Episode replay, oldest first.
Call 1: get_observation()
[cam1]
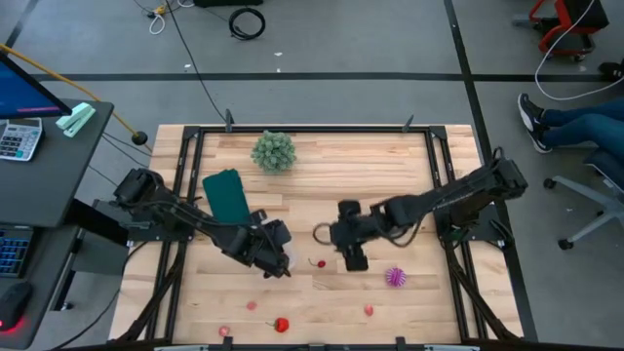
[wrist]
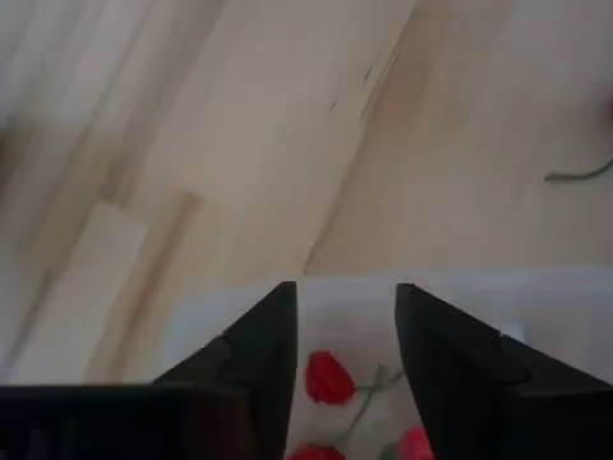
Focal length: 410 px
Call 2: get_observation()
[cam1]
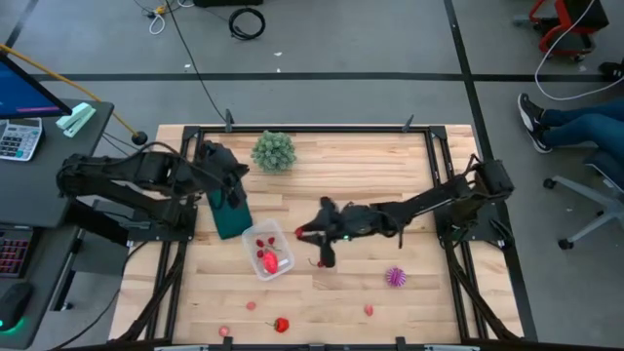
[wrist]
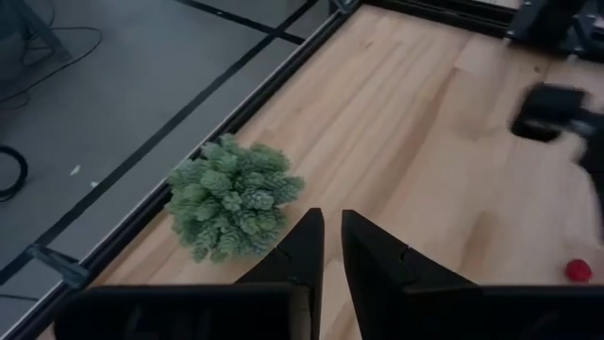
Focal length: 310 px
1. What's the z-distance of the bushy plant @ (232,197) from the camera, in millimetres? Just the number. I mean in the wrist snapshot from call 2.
312
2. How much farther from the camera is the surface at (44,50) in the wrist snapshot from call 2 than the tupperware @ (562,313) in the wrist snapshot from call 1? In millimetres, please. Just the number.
2110
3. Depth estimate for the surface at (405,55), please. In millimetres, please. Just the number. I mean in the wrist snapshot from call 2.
607
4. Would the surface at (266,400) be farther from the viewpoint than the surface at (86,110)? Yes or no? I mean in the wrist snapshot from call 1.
No
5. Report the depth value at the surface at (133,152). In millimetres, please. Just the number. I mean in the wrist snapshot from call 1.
245
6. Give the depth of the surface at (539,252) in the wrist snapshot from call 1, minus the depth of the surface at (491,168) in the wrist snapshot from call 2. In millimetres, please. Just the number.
-257
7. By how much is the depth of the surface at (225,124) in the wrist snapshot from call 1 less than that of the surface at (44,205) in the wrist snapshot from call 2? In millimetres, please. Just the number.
1297
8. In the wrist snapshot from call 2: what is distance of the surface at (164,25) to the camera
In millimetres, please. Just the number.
2333
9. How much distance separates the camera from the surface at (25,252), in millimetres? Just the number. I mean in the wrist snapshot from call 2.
1398
